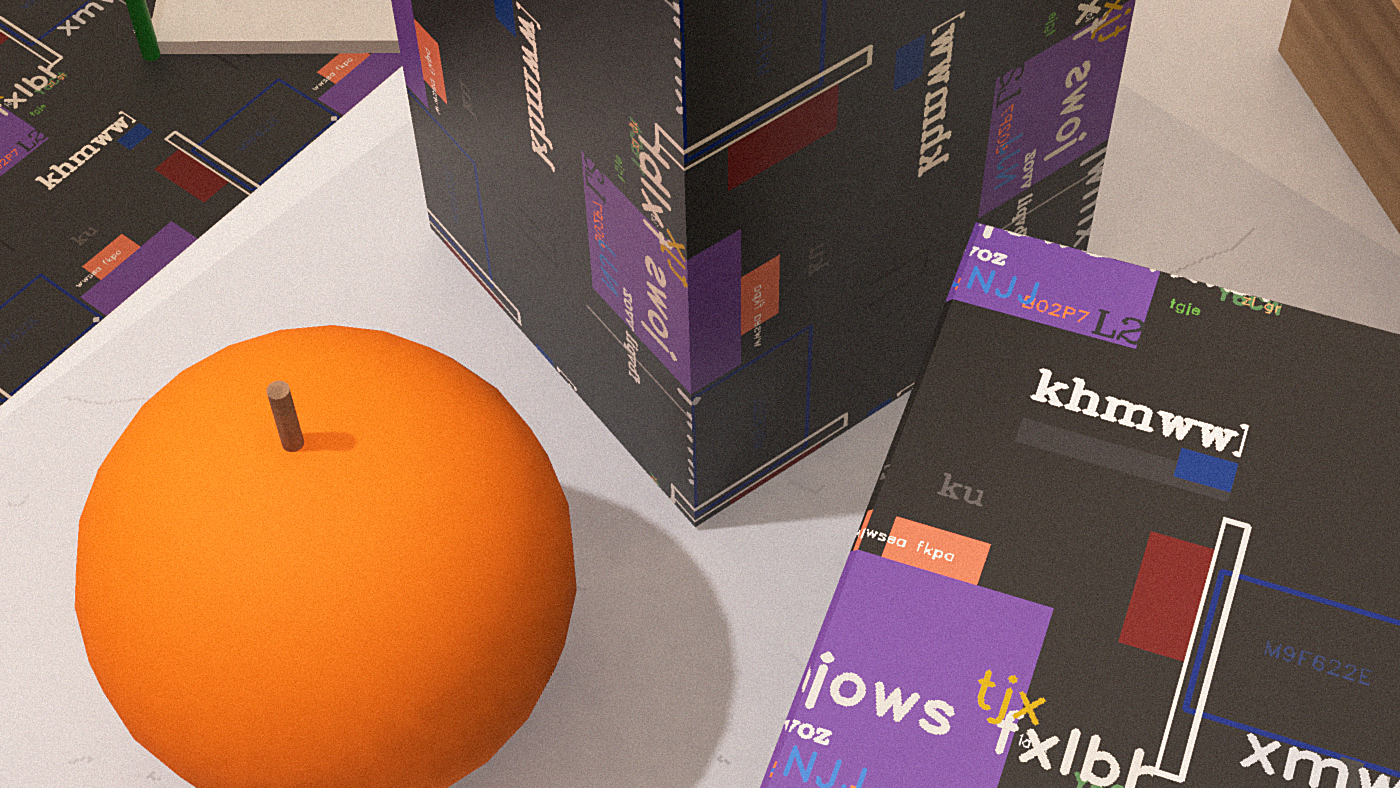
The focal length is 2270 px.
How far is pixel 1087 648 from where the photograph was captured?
223 mm

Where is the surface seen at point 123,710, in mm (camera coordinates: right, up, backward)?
(-66, -36, -260)

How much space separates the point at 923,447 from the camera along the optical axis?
23.7 cm

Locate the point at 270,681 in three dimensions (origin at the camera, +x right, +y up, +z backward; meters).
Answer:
(-0.047, -0.031, -0.247)

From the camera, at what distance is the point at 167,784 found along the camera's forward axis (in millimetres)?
289

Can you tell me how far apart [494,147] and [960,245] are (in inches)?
2.49

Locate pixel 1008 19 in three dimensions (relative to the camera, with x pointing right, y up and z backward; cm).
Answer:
(3.7, 4.5, -27.1)

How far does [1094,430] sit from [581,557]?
0.09 m

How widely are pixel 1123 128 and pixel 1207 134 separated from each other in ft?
0.04

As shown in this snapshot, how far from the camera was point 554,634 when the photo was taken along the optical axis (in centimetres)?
26.7

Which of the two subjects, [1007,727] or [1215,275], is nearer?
[1007,727]

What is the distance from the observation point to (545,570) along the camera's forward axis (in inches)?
10.34

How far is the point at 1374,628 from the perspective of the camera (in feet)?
0.73

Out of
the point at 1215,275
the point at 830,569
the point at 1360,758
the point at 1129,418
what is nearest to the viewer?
the point at 1360,758

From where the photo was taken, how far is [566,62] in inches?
10.33

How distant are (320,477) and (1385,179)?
0.17 m

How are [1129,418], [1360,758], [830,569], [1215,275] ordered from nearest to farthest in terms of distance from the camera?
[1360,758] → [1129,418] → [830,569] → [1215,275]

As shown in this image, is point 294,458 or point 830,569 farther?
point 830,569

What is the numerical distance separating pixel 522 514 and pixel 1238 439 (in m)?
0.08

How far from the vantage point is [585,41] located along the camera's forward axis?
254 mm

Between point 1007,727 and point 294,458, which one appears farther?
point 294,458

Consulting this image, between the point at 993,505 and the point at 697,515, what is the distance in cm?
8.1

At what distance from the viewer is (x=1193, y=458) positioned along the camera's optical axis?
0.772 feet
